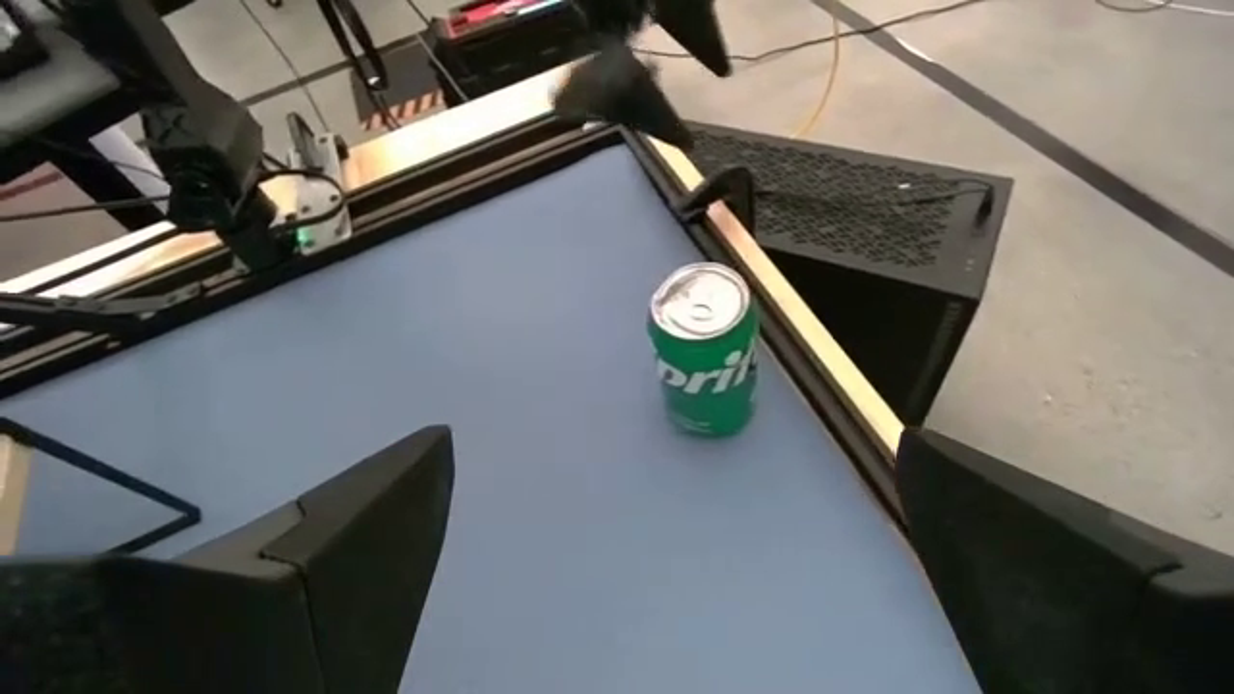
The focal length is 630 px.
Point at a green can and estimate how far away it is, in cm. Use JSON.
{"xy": [704, 319], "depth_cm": 34.6}
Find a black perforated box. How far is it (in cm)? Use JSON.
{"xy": [876, 224], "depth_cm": 88.1}
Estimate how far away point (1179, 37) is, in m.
1.881
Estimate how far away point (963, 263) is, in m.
0.816
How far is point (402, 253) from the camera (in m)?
0.598
